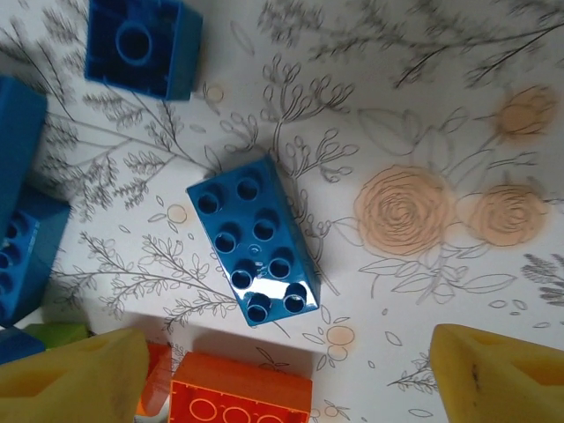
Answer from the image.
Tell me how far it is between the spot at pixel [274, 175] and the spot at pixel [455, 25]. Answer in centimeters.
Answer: About 8.4 cm
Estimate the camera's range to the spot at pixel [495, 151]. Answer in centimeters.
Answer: About 13.0 cm
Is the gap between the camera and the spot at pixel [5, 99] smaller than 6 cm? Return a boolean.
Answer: False
